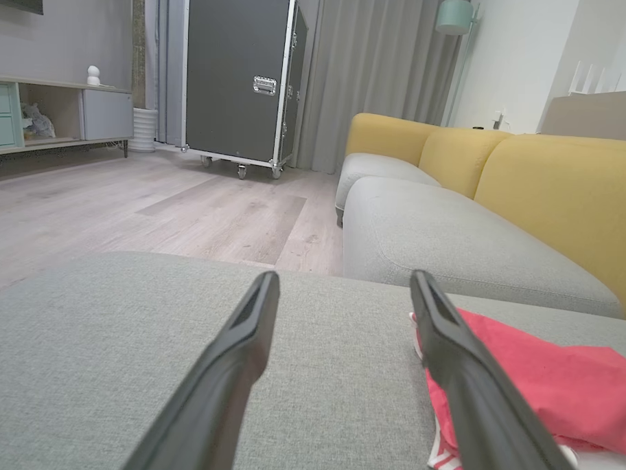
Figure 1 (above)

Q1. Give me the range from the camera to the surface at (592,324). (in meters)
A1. 0.42

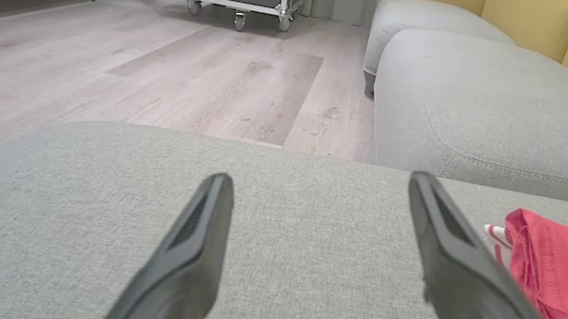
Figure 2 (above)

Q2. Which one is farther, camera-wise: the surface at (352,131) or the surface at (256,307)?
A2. surface at (352,131)

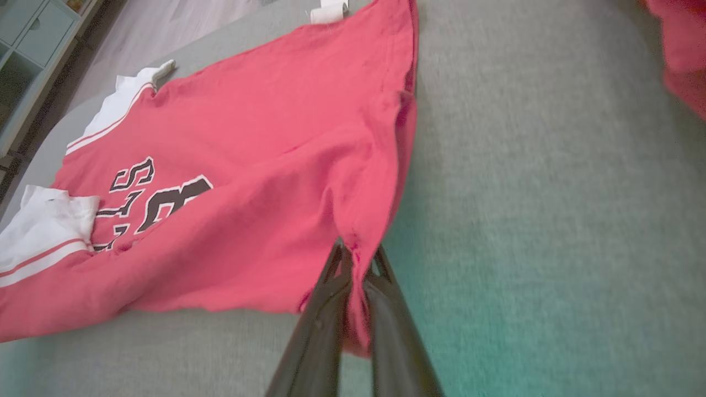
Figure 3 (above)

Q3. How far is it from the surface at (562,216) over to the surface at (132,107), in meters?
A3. 0.40

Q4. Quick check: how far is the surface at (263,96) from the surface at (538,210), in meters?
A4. 0.20

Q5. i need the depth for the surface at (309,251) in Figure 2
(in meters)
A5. 0.29

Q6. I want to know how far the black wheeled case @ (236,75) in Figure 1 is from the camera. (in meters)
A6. 2.46

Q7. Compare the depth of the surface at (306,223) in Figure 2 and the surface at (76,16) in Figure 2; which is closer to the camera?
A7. surface at (306,223) in Figure 2

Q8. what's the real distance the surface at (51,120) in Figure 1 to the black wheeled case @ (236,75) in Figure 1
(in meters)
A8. 1.21

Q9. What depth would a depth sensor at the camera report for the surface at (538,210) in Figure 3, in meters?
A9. 0.12

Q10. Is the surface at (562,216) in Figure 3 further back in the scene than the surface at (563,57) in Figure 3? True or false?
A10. false

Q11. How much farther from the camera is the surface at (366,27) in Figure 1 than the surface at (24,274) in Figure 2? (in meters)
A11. 3.06

